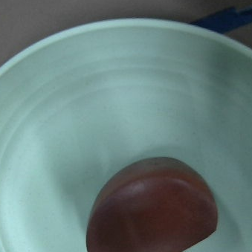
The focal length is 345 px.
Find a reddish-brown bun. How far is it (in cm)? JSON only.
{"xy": [152, 213], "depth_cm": 14.8}
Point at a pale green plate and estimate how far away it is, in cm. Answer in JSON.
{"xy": [31, 140], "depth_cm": 18.3}
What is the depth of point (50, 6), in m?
0.170
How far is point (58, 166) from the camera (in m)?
0.186
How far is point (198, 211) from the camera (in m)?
0.146
